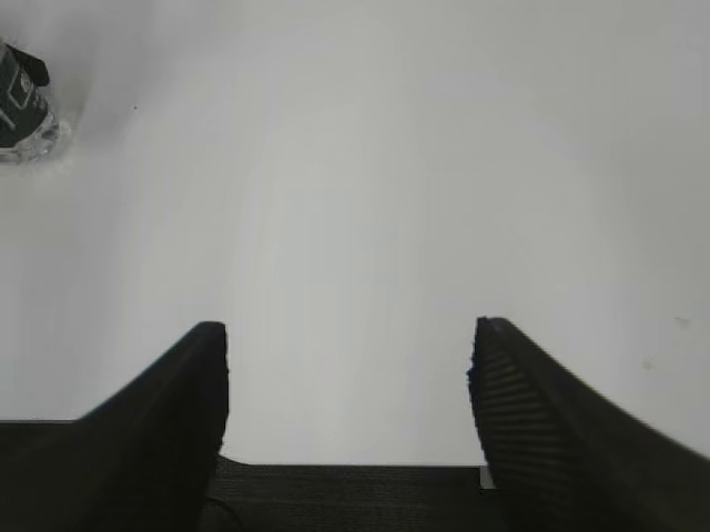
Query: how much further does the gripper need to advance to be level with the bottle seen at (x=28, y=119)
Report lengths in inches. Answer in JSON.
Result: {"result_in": 11.5}
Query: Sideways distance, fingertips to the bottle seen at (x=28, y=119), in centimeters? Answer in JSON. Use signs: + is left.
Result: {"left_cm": 22.1}
